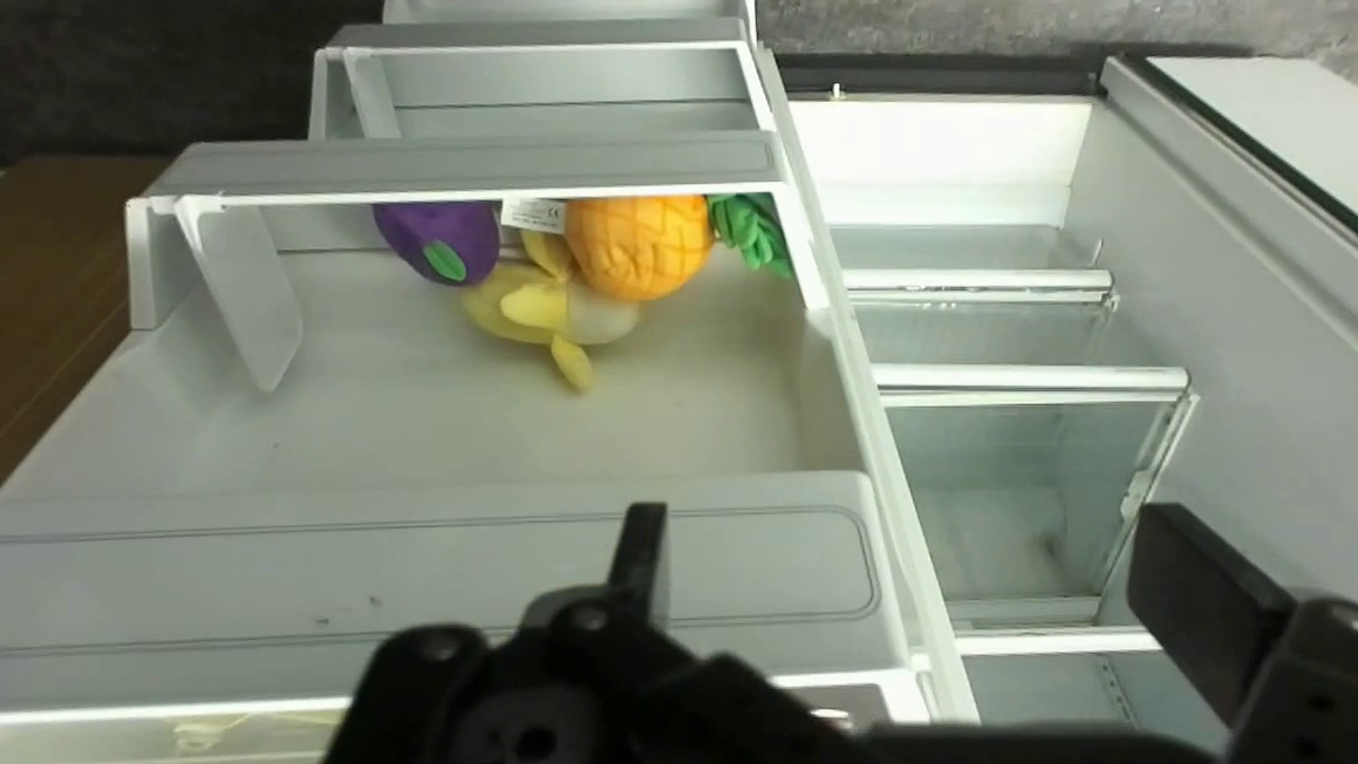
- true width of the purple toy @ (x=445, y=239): 7.1 cm
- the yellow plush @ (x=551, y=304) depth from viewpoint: 58.7 cm
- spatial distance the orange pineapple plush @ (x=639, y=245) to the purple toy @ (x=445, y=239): 12.7 cm
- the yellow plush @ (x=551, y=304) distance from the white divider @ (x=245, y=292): 19.2 cm
